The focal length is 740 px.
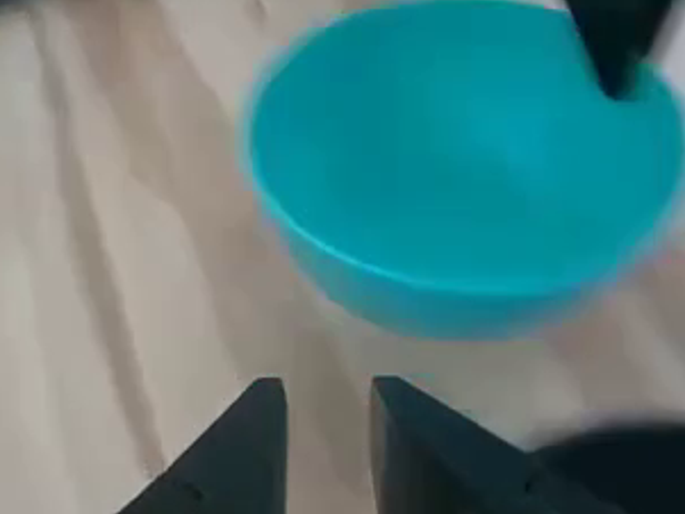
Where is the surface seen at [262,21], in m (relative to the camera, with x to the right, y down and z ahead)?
(-0.050, -0.146, 0.459)

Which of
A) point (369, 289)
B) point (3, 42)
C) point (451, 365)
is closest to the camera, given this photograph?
point (369, 289)

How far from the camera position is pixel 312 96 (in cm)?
29.4

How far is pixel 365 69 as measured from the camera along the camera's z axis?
0.997 feet

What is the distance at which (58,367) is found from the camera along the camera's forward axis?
1.135ft

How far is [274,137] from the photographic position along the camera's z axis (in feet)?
0.917

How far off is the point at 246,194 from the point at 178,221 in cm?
3.9

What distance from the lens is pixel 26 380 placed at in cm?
34.3

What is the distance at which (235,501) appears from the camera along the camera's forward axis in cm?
6.6

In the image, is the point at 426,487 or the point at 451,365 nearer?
the point at 426,487

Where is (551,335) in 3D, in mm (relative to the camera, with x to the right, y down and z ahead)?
(93, 35, 344)

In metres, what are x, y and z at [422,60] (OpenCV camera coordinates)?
(0.031, -0.080, 0.309)

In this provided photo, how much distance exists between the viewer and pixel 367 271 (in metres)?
0.238

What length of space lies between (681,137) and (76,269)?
280 mm

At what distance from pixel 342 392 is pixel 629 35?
181 mm

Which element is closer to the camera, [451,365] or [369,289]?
[369,289]

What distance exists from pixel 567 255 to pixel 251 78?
237 millimetres

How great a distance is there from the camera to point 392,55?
0.306 metres

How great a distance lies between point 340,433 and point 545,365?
0.095 m

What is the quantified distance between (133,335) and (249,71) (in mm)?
177

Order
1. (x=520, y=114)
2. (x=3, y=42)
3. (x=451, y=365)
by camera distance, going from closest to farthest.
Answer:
(x=520, y=114) → (x=451, y=365) → (x=3, y=42)

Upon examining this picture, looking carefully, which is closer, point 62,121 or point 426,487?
point 426,487

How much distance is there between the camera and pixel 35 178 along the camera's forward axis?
1.333 ft
